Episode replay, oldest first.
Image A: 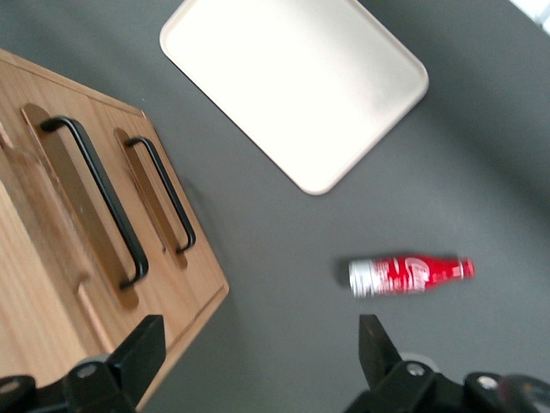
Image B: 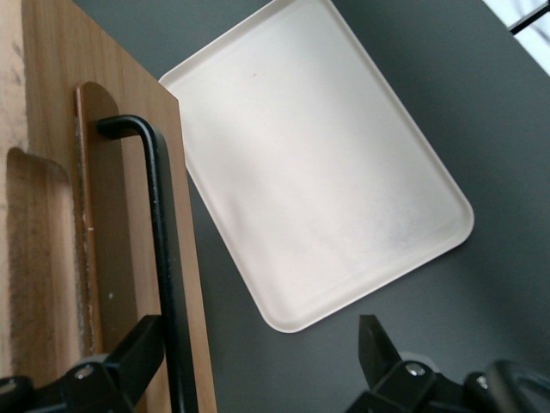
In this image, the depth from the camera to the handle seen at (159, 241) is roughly 5.9 inches.
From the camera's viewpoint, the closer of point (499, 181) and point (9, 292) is point (9, 292).
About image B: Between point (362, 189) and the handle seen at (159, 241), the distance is 11.6 inches.
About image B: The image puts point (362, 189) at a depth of 15.7 inches.
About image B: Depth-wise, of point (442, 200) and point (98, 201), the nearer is point (98, 201).
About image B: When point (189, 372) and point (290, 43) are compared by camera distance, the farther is point (290, 43).
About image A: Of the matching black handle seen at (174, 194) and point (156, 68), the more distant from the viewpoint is point (156, 68).
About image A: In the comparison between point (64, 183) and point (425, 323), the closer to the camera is point (64, 183).
